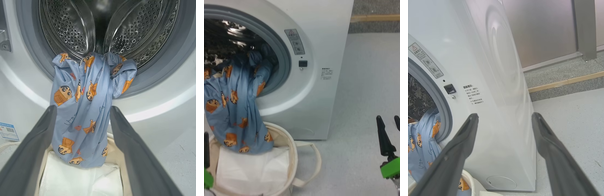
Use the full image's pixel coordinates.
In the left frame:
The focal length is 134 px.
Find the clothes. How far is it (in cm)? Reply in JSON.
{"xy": [84, 109], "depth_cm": 34.0}
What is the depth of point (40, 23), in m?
0.278
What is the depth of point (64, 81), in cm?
30.8
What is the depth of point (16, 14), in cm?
23.5
